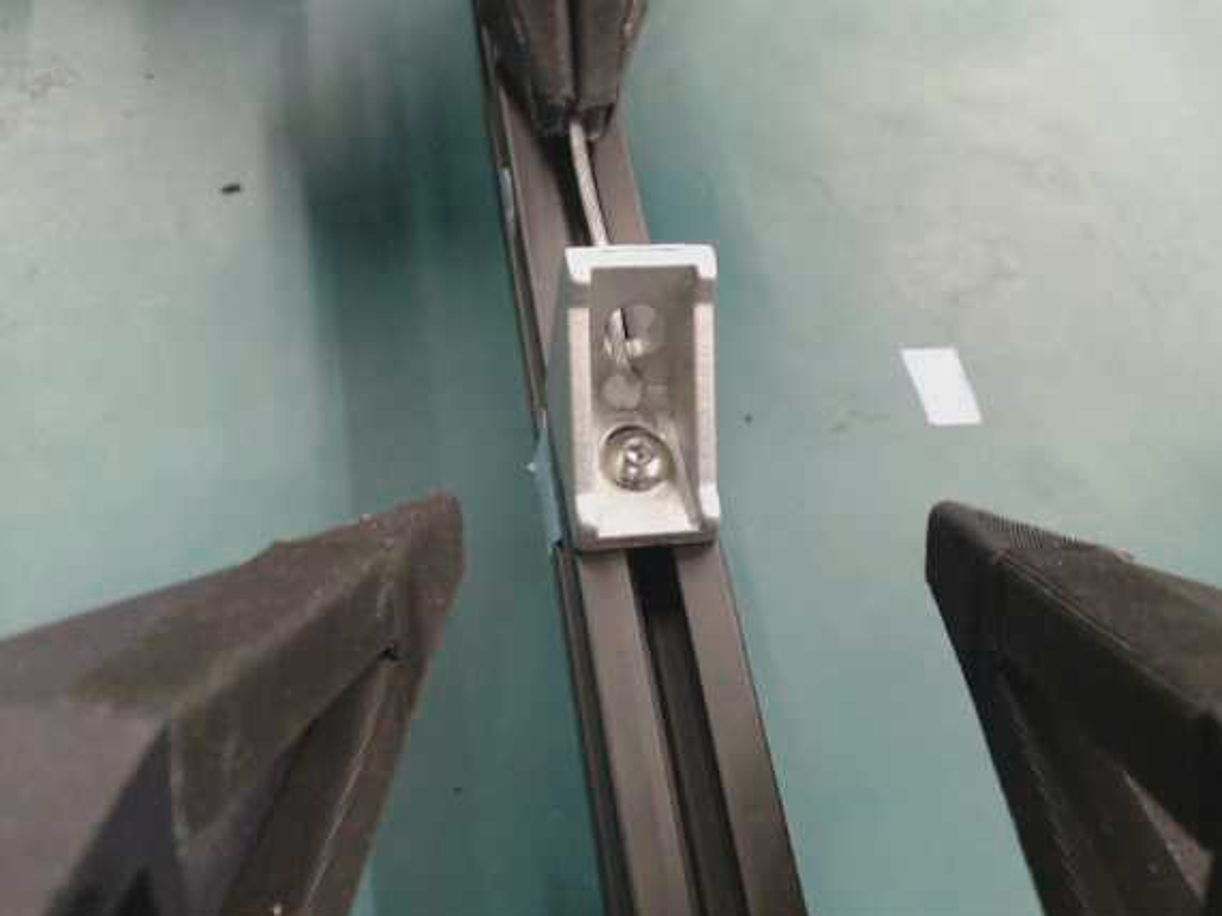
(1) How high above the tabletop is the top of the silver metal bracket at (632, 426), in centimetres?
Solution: Its top is 6.4 cm up.
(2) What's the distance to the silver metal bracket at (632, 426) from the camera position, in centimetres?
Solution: That's 18.2 cm.
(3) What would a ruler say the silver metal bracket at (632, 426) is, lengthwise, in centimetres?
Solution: About 3.7 cm, I think.
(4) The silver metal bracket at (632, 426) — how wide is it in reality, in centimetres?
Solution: Just about 2.2 cm.
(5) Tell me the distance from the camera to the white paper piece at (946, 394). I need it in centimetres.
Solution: 24.9 cm, roughly.
